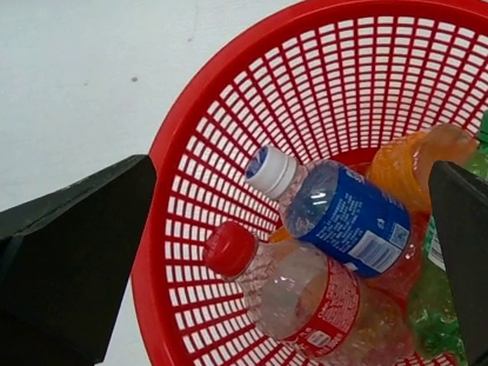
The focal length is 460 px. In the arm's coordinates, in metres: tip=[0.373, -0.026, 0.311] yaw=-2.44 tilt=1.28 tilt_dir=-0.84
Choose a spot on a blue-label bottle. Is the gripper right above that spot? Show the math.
Blue-label bottle: at (351, 219)
Where the gripper would land: (324, 238)
Offset right in the image ≈ 0.017 m
Offset up in the image ≈ 0.011 m
Image right, in the arm's axes = (cos(yaw), sin(yaw)) = (cos(-2.44), sin(-2.44)) = (-0.764, -0.645)
Image up, in the arm's axes = (-sin(yaw), cos(yaw)) = (0.645, -0.764)
Move = offset right × image right + offset up × image up = 0.017 × (-0.764, -0.645) + 0.011 × (0.645, -0.764) = (-0.006, -0.019) m
New position = tip + move = (0.373, -0.026) + (-0.006, -0.019) = (0.367, -0.045) m
Distance to move = √((-0.006)² + (-0.019)²) = 0.01992 m
Lined up (within 0.02 m)? 0.01992 < 0.02, so yes
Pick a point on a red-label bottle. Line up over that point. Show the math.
Red-label bottle: at (309, 295)
Where the gripper would land: (324, 238)
Offset right in the image ≈ -0.007 m
Offset up in the image ≈ -0.035 m
Image right, in the arm's axes = (cos(yaw), sin(yaw)) = (cos(-2.44), sin(-2.44)) = (-0.764, -0.645)
Image up, in the arm's axes = (-sin(yaw), cos(yaw)) = (0.645, -0.764)
Move = offset right × image right + offset up × image up = -0.007 × (-0.764, -0.645) + (-0.035) × (0.645, -0.764) = (-0.017, 0.031) m
New position = tip + move = (0.373, -0.026) + (-0.017, 0.031) = (0.356, 0.005) m
Distance to move = √((-0.017)² + 0.031²) = 0.035 m
Lined up before moving (within 0.02 m)? 0.035 ≥ 0.02, so no
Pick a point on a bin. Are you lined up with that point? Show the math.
Bin: at (403, 0)
Where the gripper would land: (324, 238)
Offset right in the image ≈ 0.051 m
Offset up in the image ≈ 0.119 m
Image right, in the arm's axes = (cos(yaw), sin(yaw)) = (cos(-2.44), sin(-2.44)) = (-0.764, -0.645)
Image up, in the arm's axes = (-sin(yaw), cos(yaw)) = (0.645, -0.764)
Move = offset right × image right + offset up × image up = 0.051 × (-0.764, -0.645) + 0.119 × (0.645, -0.764) = (0.038, -0.124) m
New position = tip + move = (0.373, -0.026) + (0.038, -0.124) = (0.411, -0.150) m
Distance to move = √(0.038² + (-0.124)²) = 0.130 m
Lined up (within 0.02 m)? 0.130 ≥ 0.02, so no
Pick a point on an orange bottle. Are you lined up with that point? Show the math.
Orange bottle: at (421, 160)
Where the gripper would land: (324, 238)
Offset right in the image ≈ 0.067 m
Offset up in the image ≈ 0.055 m
Image right, in the arm's axes = (cos(yaw), sin(yaw)) = (cos(-2.44), sin(-2.44)) = (-0.764, -0.645)
Image up, in the arm's axes = (-sin(yaw), cos(yaw)) = (0.645, -0.764)
Move = offset right × image right + offset up × image up = 0.067 × (-0.764, -0.645) + 0.055 × (0.645, -0.764) = (-0.016, -0.085) m
New position = tip + move = (0.373, -0.026) + (-0.016, -0.085) = (0.357, -0.111) m
Distance to move = √((-0.016)² + (-0.085)²) = 0.086 m
Lined up (within 0.02 m)? 0.086 ≥ 0.02, so no
